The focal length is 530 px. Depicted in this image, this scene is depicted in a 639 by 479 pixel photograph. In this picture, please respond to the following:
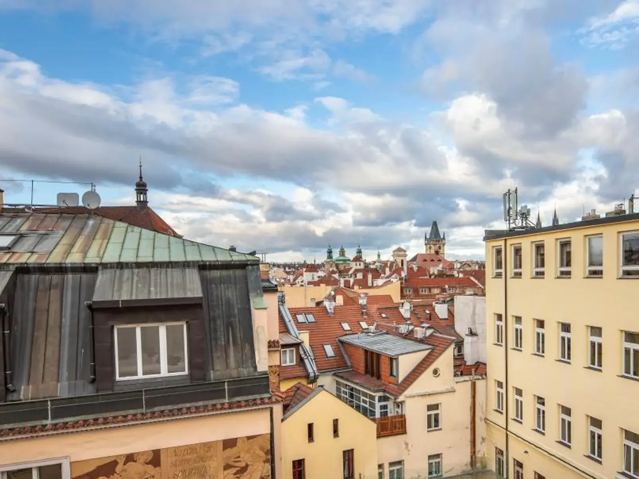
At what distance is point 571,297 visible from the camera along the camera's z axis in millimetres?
18230

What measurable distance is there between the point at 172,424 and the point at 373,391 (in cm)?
1583

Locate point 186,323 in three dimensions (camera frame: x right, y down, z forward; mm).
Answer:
(-2498, 1669, 10354)

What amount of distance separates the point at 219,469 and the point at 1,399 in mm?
3816

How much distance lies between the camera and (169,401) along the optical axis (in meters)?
9.62

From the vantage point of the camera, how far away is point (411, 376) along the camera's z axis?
23.7 meters

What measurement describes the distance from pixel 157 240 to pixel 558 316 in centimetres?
1443

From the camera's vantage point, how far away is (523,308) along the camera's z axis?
21.2 meters

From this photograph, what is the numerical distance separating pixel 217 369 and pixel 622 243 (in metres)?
13.3

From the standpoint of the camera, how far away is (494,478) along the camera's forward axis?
899 inches

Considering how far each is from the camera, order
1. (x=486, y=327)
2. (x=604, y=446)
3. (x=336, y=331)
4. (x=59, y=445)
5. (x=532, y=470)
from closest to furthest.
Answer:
(x=59, y=445)
(x=604, y=446)
(x=532, y=470)
(x=486, y=327)
(x=336, y=331)

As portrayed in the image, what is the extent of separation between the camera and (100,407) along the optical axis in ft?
30.7

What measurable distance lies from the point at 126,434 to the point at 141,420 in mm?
383

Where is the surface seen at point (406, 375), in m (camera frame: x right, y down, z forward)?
(4.14, 6.47, 23.96)

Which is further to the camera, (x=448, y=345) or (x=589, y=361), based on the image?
(x=448, y=345)

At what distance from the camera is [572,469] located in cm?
1791

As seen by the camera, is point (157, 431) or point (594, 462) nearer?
point (157, 431)

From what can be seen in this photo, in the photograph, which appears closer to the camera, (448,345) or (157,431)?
(157,431)

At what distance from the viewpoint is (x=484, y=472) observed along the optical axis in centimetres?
2318

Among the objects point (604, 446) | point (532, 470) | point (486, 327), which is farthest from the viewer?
point (486, 327)

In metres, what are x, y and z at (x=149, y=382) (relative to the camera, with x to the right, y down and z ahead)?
(-3.08, 2.69, 9.91)

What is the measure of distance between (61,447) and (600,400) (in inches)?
627

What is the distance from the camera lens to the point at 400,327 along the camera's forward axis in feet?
106
